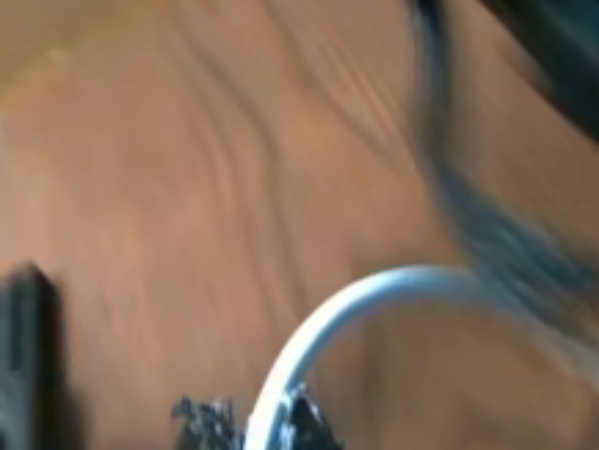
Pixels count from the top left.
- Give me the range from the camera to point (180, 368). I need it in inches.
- 16.6 inches.
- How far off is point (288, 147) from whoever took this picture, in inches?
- I'd say 20.3 inches.
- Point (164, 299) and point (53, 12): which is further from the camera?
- Point (53, 12) lies farther out.
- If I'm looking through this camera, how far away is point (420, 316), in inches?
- Roughly 14.8 inches from the viewpoint.
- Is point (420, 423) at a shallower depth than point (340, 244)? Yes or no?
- yes
